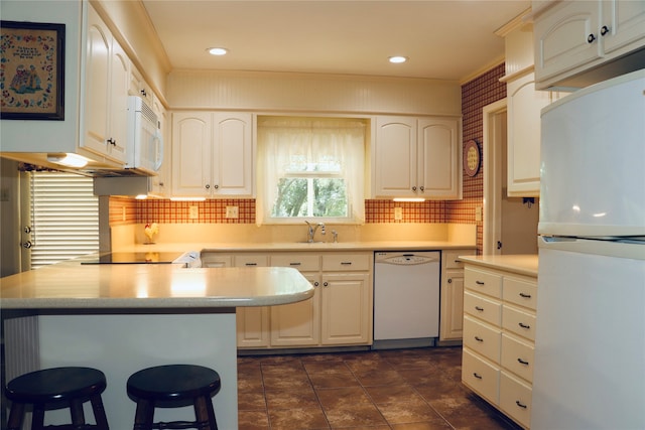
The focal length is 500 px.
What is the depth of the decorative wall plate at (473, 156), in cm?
432.8
